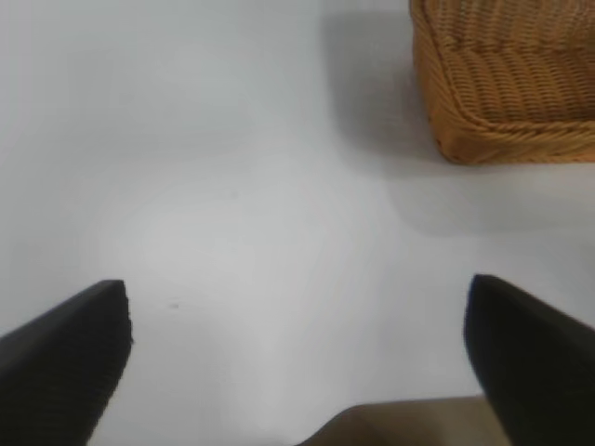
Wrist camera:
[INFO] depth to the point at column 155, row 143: 407 millimetres
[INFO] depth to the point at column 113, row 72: 439 millimetres
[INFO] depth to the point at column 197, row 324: 337 millimetres
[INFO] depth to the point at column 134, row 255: 356 millimetres
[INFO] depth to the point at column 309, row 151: 419 millimetres
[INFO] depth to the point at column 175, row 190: 387 millimetres
